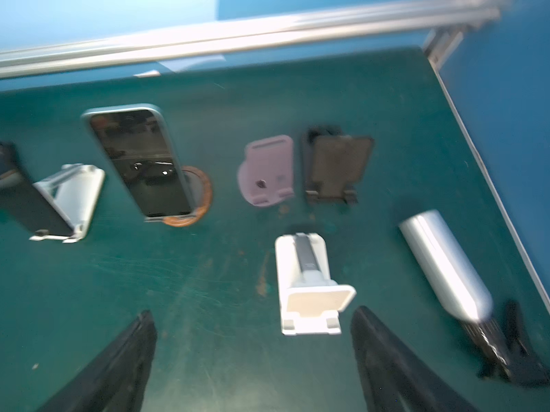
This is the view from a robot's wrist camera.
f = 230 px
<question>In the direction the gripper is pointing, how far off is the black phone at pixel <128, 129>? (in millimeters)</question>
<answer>Roughly 160 mm</answer>
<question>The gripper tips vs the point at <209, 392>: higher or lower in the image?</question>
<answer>Higher</answer>
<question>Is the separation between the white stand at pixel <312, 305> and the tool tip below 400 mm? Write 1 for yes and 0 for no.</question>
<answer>1</answer>
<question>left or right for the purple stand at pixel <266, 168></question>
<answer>Right</answer>
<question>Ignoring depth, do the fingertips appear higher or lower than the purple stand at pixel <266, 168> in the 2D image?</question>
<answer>Lower</answer>
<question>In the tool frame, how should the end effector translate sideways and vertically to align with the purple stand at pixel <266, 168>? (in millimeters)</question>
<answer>26 mm to the right; 21 mm down</answer>
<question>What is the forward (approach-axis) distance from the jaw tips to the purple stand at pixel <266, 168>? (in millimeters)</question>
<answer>Roughly 209 mm</answer>
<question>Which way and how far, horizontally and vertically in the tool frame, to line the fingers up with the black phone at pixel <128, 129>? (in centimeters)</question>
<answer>11.1 cm to the left; 3.6 cm up</answer>
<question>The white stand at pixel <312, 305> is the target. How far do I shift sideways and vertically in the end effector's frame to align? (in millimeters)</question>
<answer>69 mm to the right; 121 mm down</answer>
